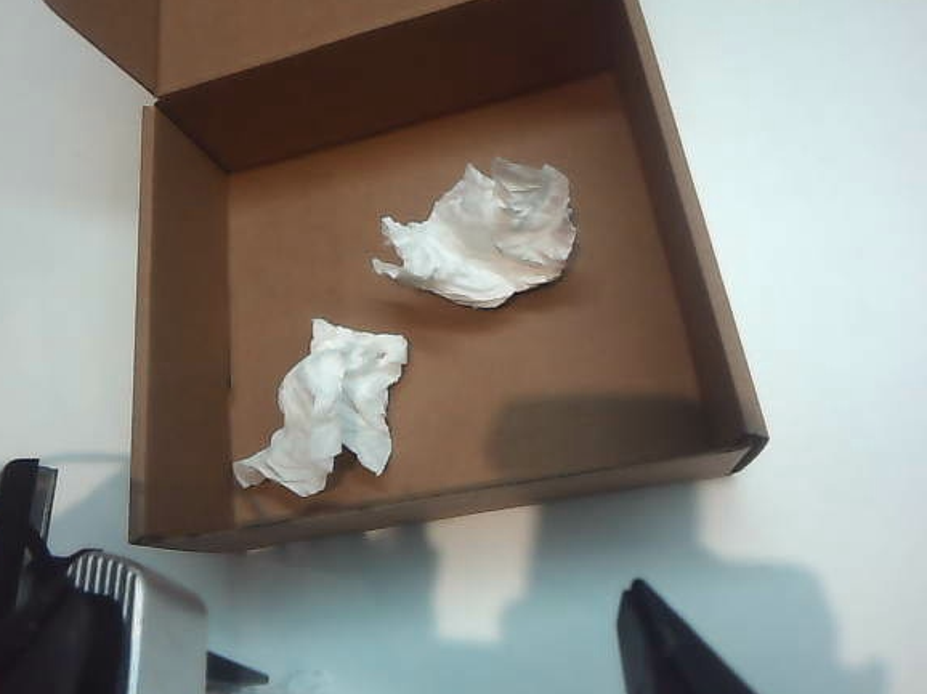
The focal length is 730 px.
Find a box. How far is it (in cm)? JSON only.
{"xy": [329, 79], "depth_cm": 30.7}
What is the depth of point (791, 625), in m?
0.239
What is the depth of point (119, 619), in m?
0.099
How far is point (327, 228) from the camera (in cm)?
33.8
